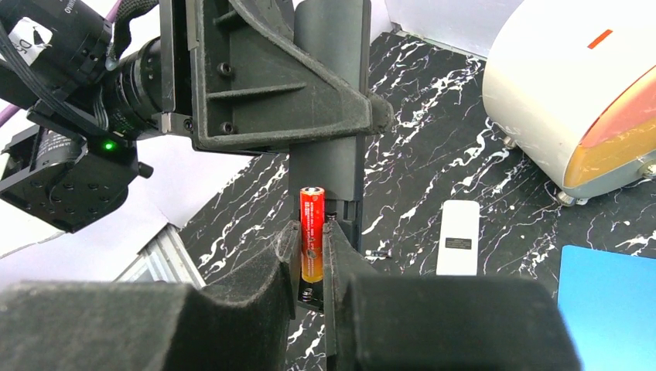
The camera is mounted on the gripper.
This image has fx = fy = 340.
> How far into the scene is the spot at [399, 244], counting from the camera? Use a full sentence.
From the viewpoint of this photo, the spot at [399, 244] is 543 millimeters away.
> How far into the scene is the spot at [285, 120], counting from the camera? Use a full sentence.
From the viewpoint of this photo, the spot at [285, 120] is 155 millimeters away.
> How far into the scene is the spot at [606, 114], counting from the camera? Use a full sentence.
From the viewpoint of this photo, the spot at [606, 114] is 312 millimeters away.
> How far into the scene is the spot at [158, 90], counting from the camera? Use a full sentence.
From the viewpoint of this photo, the spot at [158, 90] is 196 millimeters away.
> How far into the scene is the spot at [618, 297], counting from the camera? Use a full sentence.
From the viewpoint of this photo, the spot at [618, 297] is 403 millimeters away.
